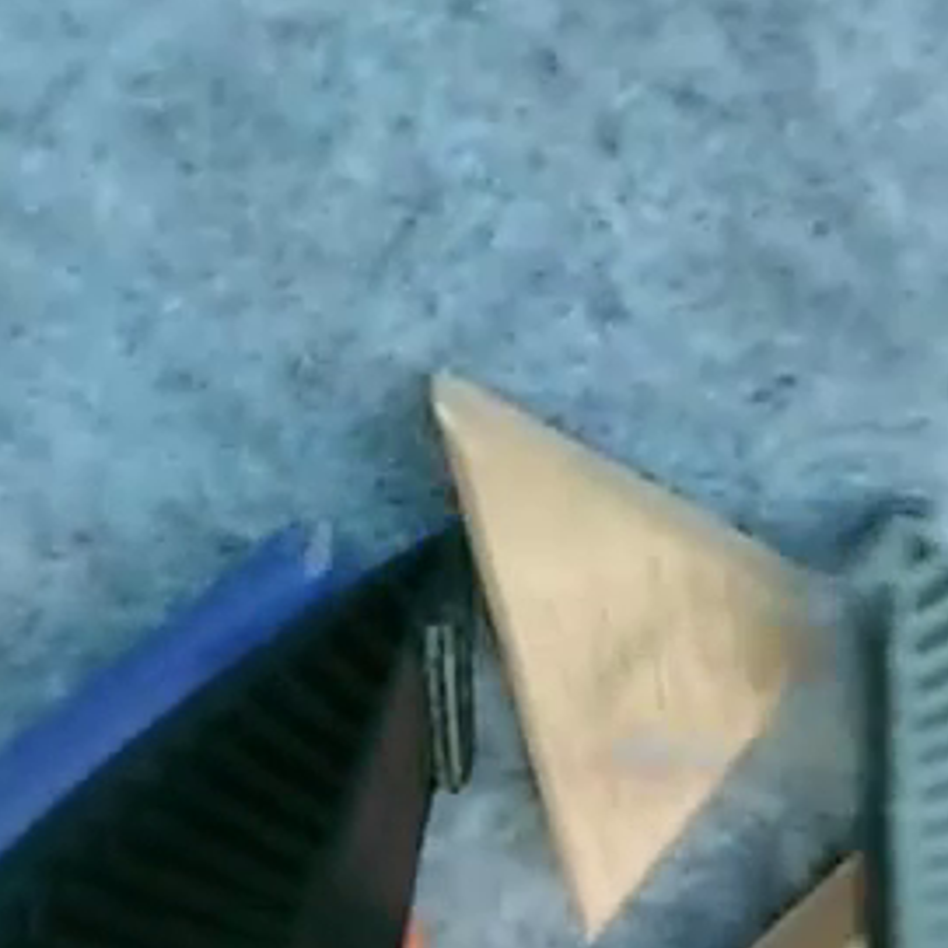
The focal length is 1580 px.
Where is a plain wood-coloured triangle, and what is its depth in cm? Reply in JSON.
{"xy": [652, 624], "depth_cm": 11.7}
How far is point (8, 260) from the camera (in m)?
0.109
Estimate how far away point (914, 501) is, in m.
0.120
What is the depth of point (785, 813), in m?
0.130
